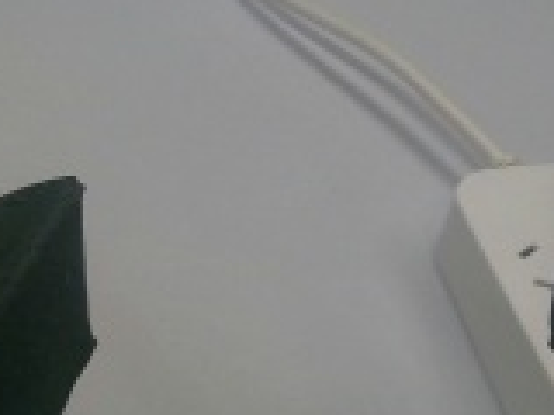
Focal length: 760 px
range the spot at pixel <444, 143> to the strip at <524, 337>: 12.7 cm
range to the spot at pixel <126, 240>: 26.6 cm
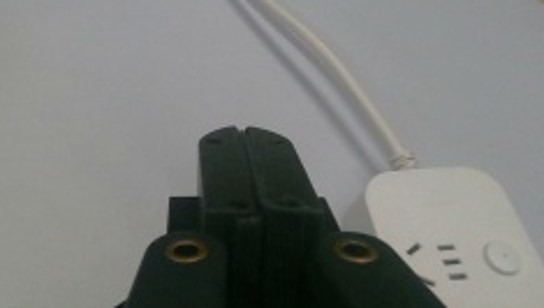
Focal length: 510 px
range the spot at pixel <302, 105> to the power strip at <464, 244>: 11.6 cm
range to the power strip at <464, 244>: 22.9 cm
